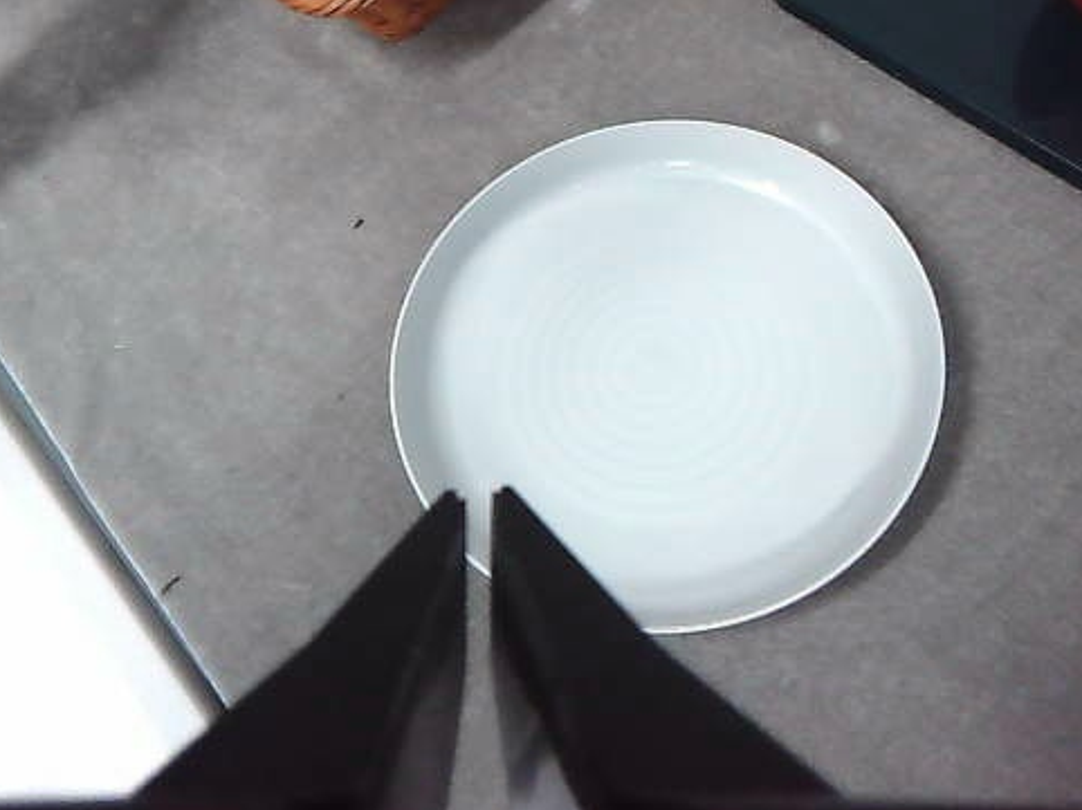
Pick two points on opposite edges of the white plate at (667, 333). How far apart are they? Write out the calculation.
True size ≈ 18.4 cm
Edge pixels: (416, 276), (923, 459)
Size in pixels = sqrt((923 - 416)^2 + (459 - 276)^2) = 539 px
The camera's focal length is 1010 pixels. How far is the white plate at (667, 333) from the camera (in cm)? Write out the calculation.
Depth = focal length * true size / size in pixels = 1010 * 18.4 / 539 = 34.5 cm
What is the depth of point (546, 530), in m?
0.109
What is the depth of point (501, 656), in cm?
11.1
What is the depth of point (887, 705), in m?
0.296
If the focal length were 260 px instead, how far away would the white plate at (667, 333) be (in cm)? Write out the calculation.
Depth = focal length * true size / size in pixels = 260 * 18.4 / 539 = 8.9 cm
